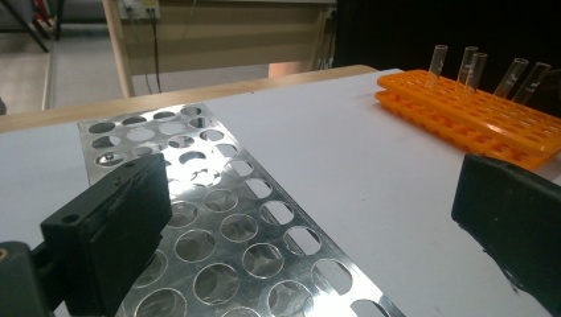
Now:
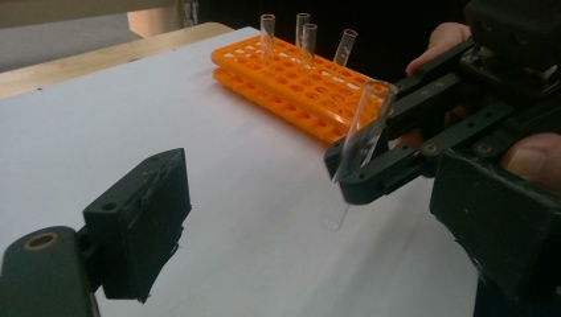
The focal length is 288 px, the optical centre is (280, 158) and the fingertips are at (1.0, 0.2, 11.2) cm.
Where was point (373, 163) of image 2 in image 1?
out of view
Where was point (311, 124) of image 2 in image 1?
[470, 139]
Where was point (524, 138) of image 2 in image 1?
out of view
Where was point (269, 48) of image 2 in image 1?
[437, 73]
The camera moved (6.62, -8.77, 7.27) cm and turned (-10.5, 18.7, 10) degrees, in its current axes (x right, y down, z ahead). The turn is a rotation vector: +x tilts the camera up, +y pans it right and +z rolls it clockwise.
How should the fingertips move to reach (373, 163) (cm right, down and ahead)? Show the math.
Same point in image 1: out of view, so can't triangulate
Estimated depth ≈ 14.5 cm
Right of the camera = (x − centre x) × depth ÷ focal length = (373 − 280) × 14.5 ÷ 288 = 4.7 cm
Down from the camera = (y − centre y) × depth ÷ focal length = (163 − 158) × 14.5 ÷ 288 = 0.3 cm
From the fingertips = (right, down, depth) − fingertips = (4.7, 0.3, 14.5) − (1.0, 0.2, 11.2) = (3.7, 0.1, 3.3) cm
If I closed now, would that point be between the fingertips? no
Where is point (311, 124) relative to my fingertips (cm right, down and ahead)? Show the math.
Same point in image 1: (470, 139)
Lens distortion: small
Corrected for the turn = (470, 139) rotated by (10.5, -18.7, -10) degrees = (350, 69)
Disparity in y = 69 − 124 = -55 px
Pixels from centre = 69 − 158 = -89 px
Depth = (focal length × move down − pixels from centre × move ahead) ÷ disparity = (288 × (-8.77) − (-89) × 7.27) ÷ (-55) = (-2525.76 − (-647.03)) ÷ (-55) = -1878.73 ÷ (-55) = 34.2 cm
Right of the camera = (x − centre x) × depth ÷ focal length = (311 − 280) × 34.2 ÷ 288 = 3.7 cm
Down from the camera = (y − centre y) × depth ÷ focal length = (124 − 158) × 34.2 ÷ 288 = -4.0 cm
From the fingertips = (right, down, depth) − fingertips = (3.7, -4.0, 34.2) − (1.0, 0.2, 11.2) = (2.7, -4.2, 23.0) cm
If I closed now, would that point be between the fingertips? no
